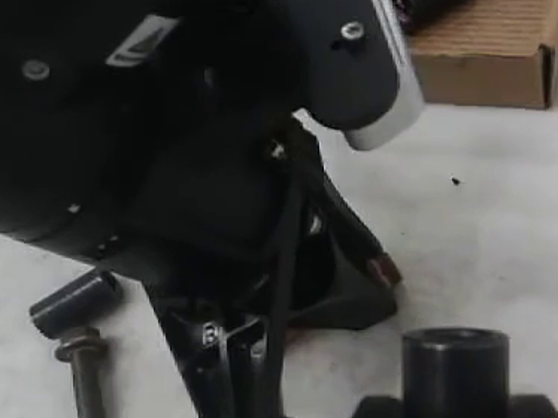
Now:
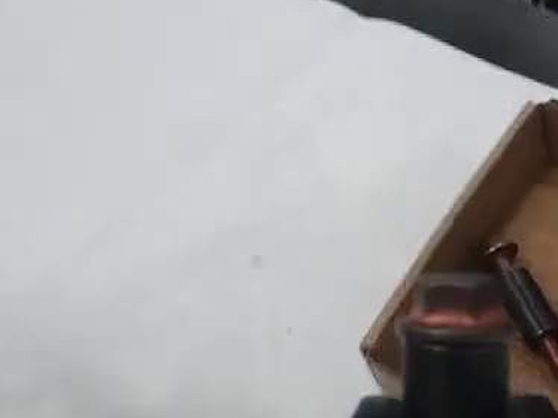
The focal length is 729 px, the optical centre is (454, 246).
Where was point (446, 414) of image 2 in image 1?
moved
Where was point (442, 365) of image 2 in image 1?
moved
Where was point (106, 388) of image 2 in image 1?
hidden
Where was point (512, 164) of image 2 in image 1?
out of view
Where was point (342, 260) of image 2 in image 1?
hidden
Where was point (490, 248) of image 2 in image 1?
out of view
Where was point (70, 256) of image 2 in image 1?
out of view
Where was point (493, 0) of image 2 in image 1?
out of view
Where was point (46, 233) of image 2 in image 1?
out of view
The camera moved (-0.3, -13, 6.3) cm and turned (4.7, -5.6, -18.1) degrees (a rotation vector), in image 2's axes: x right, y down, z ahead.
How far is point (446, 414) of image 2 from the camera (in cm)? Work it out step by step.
In image 1: it moved, so can't triangulate
Depth ~ 11.0 cm
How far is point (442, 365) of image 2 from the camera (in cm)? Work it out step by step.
In image 1: it moved, so can't triangulate
Depth ~ 11.0 cm
